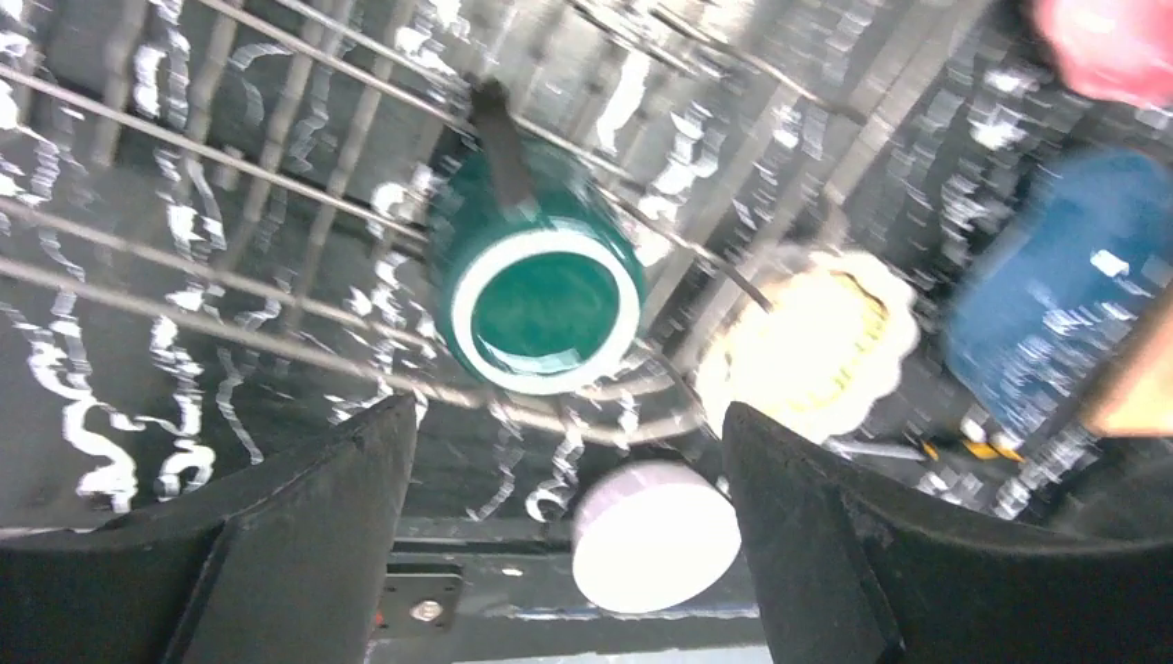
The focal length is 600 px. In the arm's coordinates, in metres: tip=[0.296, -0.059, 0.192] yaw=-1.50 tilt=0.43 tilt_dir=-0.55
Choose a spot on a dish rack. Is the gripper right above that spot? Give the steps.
Dish rack: at (697, 56)
Where the gripper would land: (512, 278)
Gap right in the picture ≈ 0.107 m
Gap up in the picture ≈ 0.064 m
Picture right, in the arm's axes = (cos(yaw), sin(yaw)) = (cos(-1.50), sin(-1.50)) = (0.071, -0.997)
Picture up, in the arm's axes = (-sin(yaw), cos(yaw)) = (0.997, 0.071)
Move = gap right × picture right + gap up × picture up = 0.107 × (0.071, -0.997) + 0.064 × (0.997, 0.071) = (0.071, -0.102) m
Target = tip + move = (0.296, -0.059) + (0.071, -0.102) = (0.367, -0.161) m
Distance to move = √(0.071² + (-0.102)²) = 0.124 m
Lined up (within 0.02 m)? 0.124 ≥ 0.02, so no
